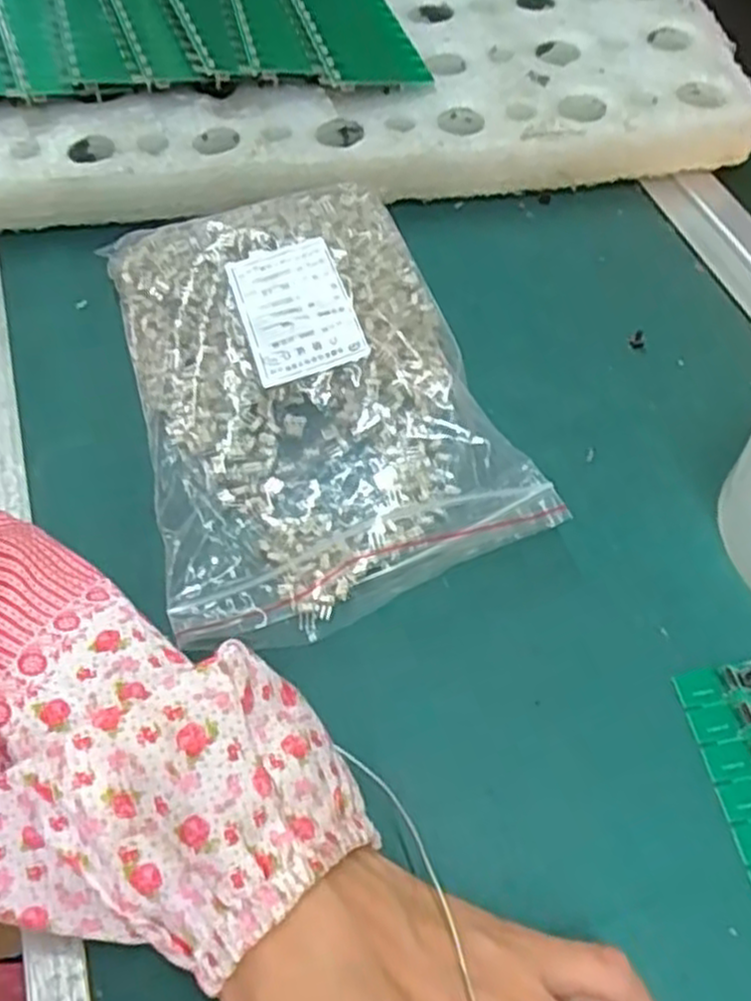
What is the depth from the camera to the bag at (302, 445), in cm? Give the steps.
Edges: (264, 200), (362, 618)
Physical span parallel to the image plane ~ 19.9 cm
Span in pixels = sqrt((362 - 264)**2 + (618 - 200)**2) = 429 px
Focal length ~ 790 px
Distance from the camera = focal length * physical span / span in pixels = 790 * 19.9 / 429 = 36.6 cm
